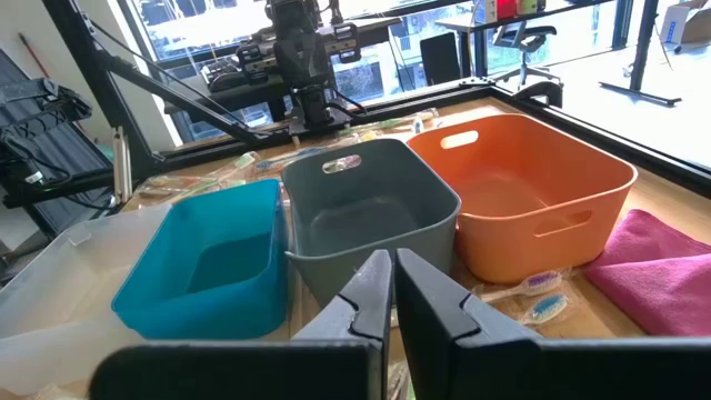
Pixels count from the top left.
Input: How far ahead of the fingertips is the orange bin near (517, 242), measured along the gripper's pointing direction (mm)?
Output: The orange bin near (517, 242) is 138 mm ahead.
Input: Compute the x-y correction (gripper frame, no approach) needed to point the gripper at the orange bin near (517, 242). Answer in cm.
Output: It's 10.1 cm right and 6.5 cm down.
